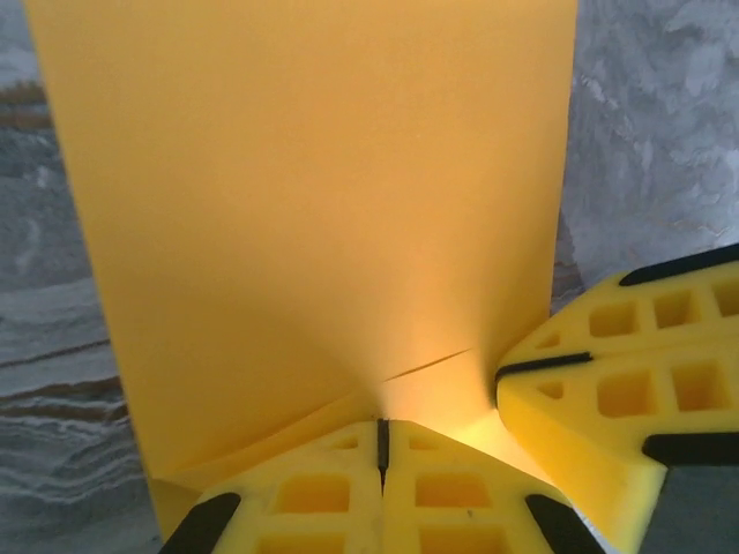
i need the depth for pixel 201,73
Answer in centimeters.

6.2 centimeters.

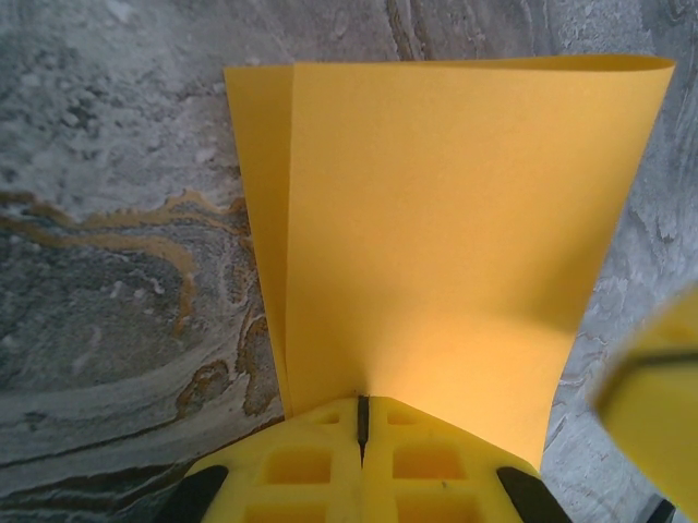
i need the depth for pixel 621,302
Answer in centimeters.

19.3 centimeters.

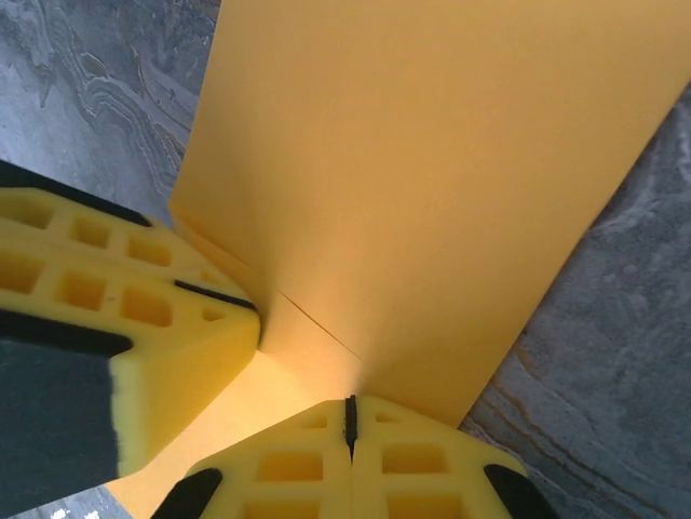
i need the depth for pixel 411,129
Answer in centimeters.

7.8 centimeters.

